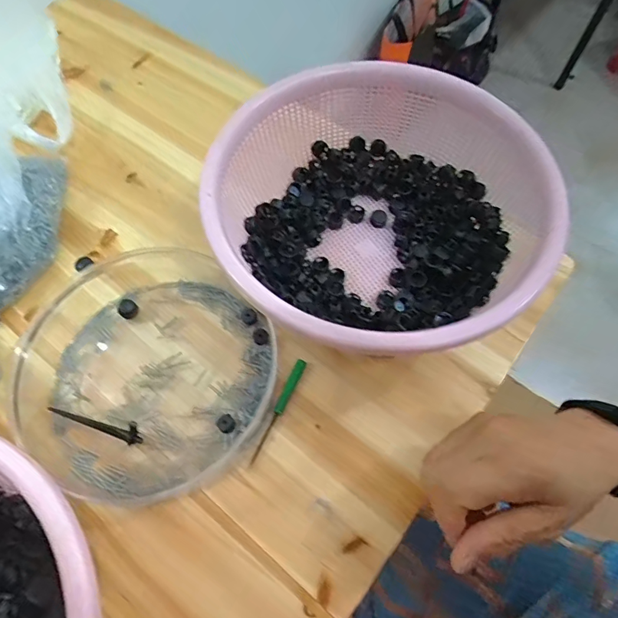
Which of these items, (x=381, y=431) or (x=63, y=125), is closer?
(x=381, y=431)

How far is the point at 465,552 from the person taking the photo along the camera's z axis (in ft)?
0.791

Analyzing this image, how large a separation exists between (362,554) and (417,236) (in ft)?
0.916

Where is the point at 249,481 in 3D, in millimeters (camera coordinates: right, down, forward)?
(-47, 136, 335)

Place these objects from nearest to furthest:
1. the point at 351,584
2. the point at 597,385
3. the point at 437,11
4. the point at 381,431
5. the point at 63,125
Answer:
the point at 351,584 → the point at 381,431 → the point at 63,125 → the point at 597,385 → the point at 437,11

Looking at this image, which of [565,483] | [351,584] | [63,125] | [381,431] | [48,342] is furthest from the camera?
[63,125]

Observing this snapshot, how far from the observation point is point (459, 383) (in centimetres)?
36.6

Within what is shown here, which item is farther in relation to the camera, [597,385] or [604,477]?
[597,385]

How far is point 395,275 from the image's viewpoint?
40.1cm

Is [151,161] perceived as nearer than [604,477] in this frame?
No

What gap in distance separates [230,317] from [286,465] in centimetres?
13.8

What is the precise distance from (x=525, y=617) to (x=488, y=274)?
0.360m

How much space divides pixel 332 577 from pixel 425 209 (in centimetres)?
33.0

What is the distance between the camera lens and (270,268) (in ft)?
1.277

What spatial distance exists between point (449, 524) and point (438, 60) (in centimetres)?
183.1

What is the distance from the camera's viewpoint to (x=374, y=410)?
0.357 meters

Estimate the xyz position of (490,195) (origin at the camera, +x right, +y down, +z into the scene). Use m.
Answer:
(0.179, -0.112, 0.419)

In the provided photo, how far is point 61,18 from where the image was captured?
2.005 feet

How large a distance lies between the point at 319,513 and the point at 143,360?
199mm

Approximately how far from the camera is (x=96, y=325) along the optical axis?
392 millimetres

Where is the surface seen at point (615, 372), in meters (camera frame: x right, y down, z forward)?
(0.832, 0.174, 1.158)

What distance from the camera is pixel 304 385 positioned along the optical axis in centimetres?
36.8

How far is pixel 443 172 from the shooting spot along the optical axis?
42.5 cm
